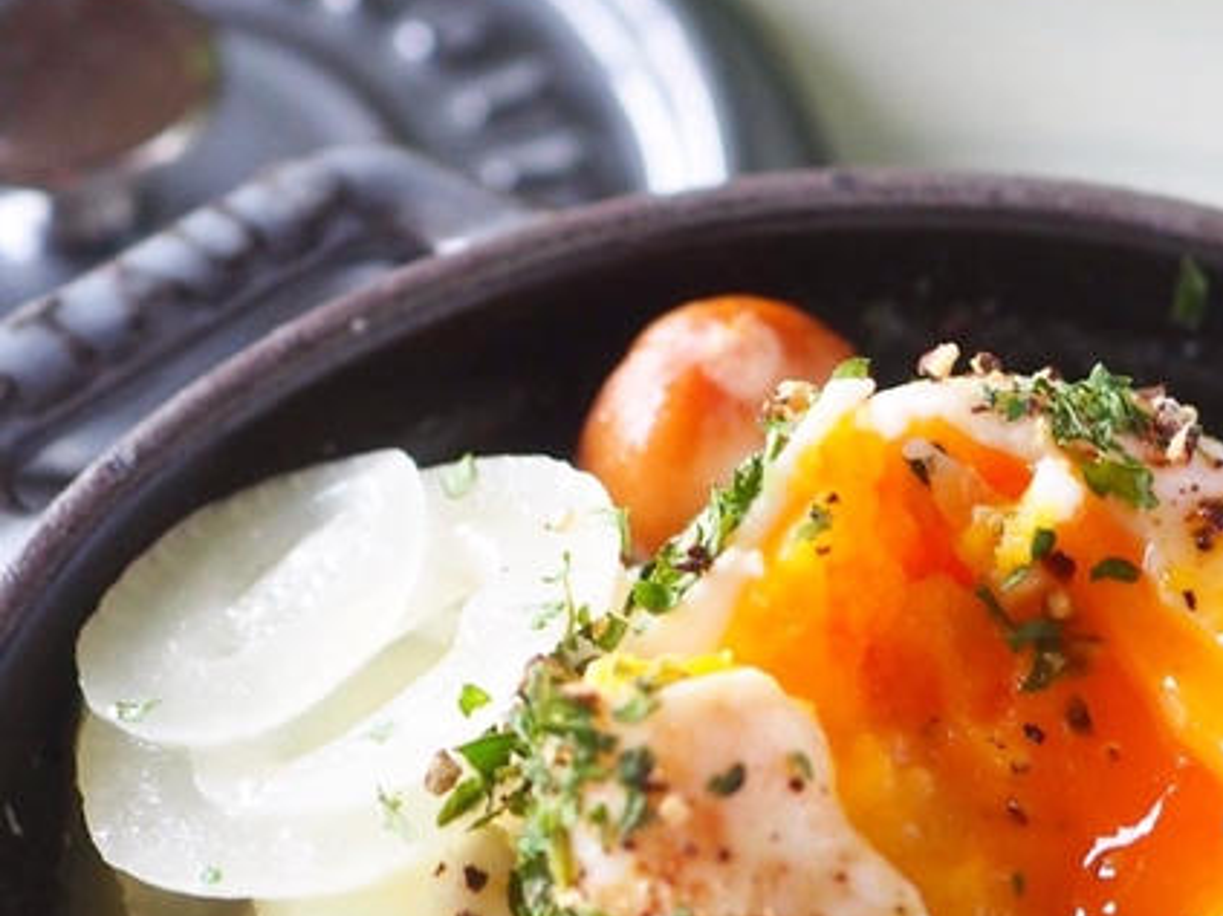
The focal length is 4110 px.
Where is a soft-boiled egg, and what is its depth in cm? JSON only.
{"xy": [1111, 700], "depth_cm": 23.0}
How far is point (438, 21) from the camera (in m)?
0.367
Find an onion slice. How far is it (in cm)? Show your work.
Pixel: (258, 602)
Edges: (93, 712), (423, 492)
Size in pixels = sqrt((423 - 93)^2 + (712 - 492)^2) = 397 px
Real size ≈ 2.4 cm
Distance = focal length * real size / size in pixels = 4110 * 2.4 / 397 = 24.8 cm
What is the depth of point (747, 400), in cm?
25.4
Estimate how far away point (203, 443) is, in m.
0.253
